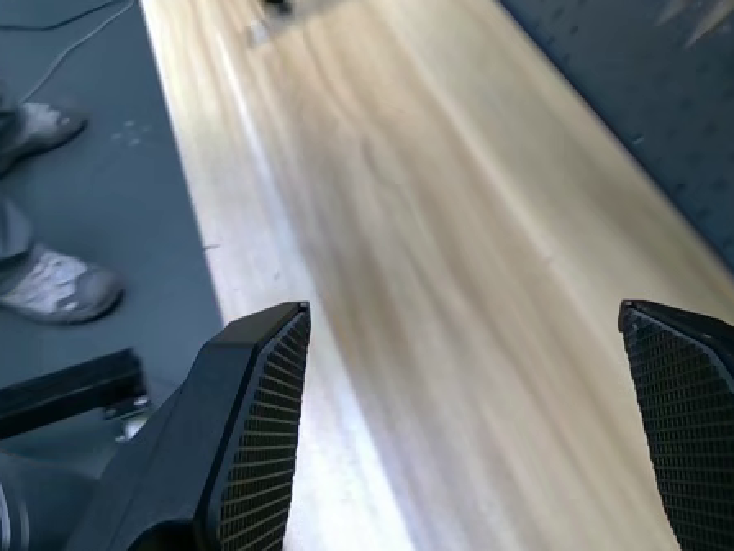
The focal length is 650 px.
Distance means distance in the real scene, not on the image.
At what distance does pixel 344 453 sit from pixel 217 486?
0.822 ft

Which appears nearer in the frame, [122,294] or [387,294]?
[387,294]

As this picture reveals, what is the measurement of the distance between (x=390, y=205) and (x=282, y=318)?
0.316m

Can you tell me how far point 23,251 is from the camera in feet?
3.502

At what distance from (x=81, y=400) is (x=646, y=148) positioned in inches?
31.32

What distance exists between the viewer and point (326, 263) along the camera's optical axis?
375mm

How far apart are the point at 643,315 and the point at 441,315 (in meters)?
0.258

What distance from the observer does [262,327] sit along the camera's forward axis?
88mm

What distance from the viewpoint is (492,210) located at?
0.399 meters

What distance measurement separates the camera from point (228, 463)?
0.066 metres

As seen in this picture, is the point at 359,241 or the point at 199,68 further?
the point at 199,68

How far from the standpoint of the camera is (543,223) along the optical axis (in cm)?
39.3

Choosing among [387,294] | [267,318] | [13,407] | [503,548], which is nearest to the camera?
[267,318]

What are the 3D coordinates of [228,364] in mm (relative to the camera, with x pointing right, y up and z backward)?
(-16, -10, -78)

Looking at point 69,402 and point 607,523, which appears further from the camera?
point 69,402

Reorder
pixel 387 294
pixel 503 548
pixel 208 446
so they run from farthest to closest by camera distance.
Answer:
pixel 387 294
pixel 503 548
pixel 208 446

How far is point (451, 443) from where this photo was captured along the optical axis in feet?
1.013

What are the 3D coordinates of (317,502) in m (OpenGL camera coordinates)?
(-0.022, -0.102, -0.294)

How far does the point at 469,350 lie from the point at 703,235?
17.5 cm

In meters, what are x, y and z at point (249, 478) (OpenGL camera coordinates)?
(-0.013, -0.022, -0.071)

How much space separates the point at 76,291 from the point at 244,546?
1.107m

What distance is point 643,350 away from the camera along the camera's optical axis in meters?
0.096

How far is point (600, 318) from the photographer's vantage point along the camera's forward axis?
1.150 feet
